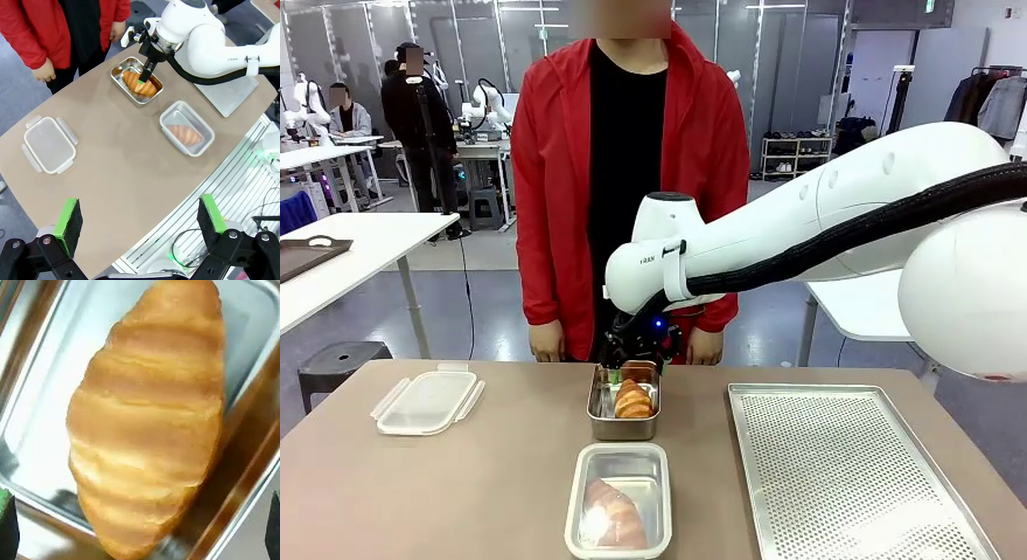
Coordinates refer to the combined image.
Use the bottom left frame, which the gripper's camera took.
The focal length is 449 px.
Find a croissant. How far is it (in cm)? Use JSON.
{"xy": [149, 408], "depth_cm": 17.7}
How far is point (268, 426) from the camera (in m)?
0.182
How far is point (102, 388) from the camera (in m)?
0.183
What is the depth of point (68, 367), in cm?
21.6
